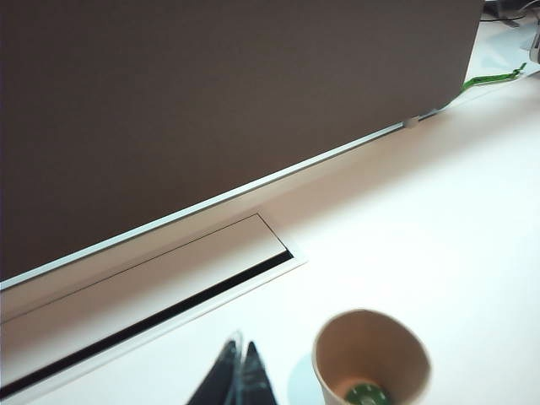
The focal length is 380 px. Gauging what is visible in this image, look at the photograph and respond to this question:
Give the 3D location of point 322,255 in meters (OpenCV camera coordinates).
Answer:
(0.053, 0.060, 0.442)

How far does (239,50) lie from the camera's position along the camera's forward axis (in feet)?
1.31

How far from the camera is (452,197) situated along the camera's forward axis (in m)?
0.50

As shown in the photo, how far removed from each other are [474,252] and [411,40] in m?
0.29

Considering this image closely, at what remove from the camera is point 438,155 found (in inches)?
22.52

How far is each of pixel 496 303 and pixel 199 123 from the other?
1.174 feet

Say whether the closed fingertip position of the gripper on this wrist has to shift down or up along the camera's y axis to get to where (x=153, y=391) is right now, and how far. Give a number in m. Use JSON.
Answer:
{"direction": "down", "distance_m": 0.127}

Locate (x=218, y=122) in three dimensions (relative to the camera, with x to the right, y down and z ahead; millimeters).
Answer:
(-66, -92, 437)

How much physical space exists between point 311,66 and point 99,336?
14.75 inches

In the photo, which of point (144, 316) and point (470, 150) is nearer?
point (144, 316)

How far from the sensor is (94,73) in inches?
13.50

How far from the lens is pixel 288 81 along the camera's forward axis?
0.45 metres

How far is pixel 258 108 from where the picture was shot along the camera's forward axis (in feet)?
1.49

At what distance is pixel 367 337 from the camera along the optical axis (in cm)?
28.6

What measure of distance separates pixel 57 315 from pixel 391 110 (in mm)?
509

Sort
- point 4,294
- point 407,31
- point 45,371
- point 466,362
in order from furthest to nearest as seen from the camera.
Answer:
point 407,31 → point 4,294 → point 45,371 → point 466,362

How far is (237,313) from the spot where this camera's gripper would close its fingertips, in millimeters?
308

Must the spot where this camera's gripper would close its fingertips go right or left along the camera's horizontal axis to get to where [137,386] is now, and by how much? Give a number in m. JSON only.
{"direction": "left", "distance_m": 0.115}

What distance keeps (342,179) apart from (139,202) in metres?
0.28

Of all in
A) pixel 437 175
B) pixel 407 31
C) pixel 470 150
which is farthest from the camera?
pixel 470 150

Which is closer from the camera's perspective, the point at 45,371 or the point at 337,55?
the point at 45,371

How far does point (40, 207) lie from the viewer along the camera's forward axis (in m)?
0.39

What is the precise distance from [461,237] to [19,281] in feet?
1.68

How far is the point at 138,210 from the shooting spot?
0.45m

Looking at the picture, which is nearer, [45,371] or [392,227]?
[45,371]

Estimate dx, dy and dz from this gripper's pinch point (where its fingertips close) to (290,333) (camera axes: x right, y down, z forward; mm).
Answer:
(22, 88, 275)

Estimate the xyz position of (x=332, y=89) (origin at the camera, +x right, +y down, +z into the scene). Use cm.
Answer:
(7.1, -14.7, 49.5)
